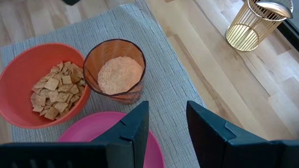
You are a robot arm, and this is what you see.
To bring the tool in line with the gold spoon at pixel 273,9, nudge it right.
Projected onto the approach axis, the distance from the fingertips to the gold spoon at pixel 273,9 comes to 138 mm.
